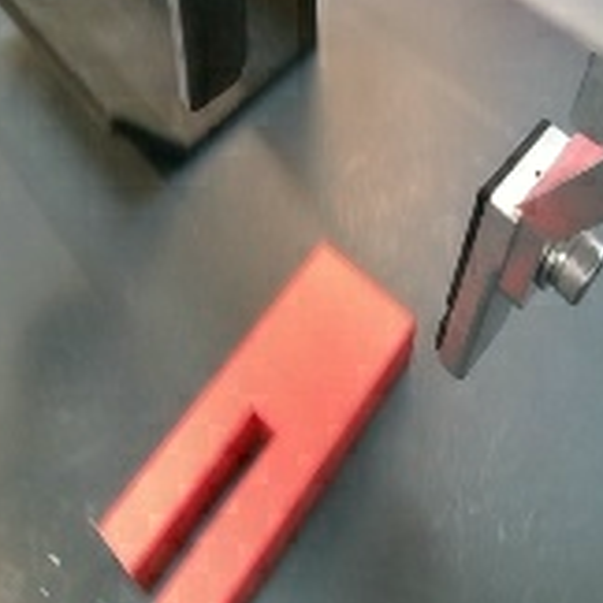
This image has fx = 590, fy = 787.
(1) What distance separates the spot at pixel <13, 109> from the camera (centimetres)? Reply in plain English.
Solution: About 27.0 centimetres.
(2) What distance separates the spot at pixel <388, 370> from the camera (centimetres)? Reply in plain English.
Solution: About 18.6 centimetres.
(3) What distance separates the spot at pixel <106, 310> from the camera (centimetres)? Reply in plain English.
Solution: About 21.6 centimetres.
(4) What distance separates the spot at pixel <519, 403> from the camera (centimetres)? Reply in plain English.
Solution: About 19.1 centimetres.
